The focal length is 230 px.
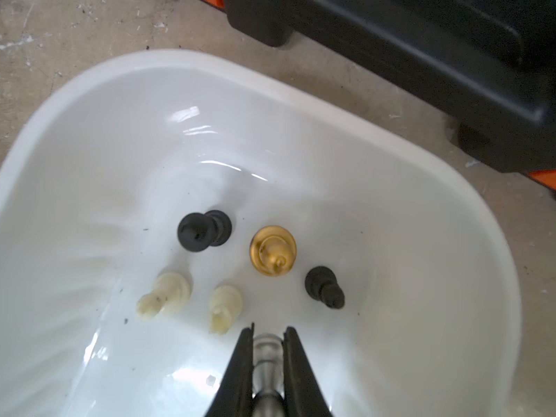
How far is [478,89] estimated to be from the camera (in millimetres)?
103

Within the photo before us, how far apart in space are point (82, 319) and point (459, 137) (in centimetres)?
22.4

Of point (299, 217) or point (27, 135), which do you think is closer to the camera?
point (27, 135)

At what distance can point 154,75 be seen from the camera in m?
0.073

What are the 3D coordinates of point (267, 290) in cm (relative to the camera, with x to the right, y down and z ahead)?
(-0.6, 4.2, 13.1)

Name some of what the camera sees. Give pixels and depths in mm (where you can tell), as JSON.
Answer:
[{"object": "black toolcase", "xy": [440, 72], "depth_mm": 103}, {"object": "white storage box", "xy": [157, 56]}]

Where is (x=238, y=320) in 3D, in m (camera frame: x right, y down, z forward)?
(-0.022, 0.057, 0.128)

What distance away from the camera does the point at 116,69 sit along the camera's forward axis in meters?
0.070

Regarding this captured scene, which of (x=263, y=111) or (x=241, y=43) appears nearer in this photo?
(x=263, y=111)

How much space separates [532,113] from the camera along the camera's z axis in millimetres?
103

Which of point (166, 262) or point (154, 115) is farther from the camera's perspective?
point (166, 262)

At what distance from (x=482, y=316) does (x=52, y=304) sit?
0.161 meters

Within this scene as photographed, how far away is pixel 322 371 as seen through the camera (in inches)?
5.17

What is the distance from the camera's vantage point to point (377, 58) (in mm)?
108

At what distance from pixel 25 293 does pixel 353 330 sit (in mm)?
148

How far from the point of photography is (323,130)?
0.080m

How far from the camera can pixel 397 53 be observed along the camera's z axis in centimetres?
10.3

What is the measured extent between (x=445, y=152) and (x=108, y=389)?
0.231 m
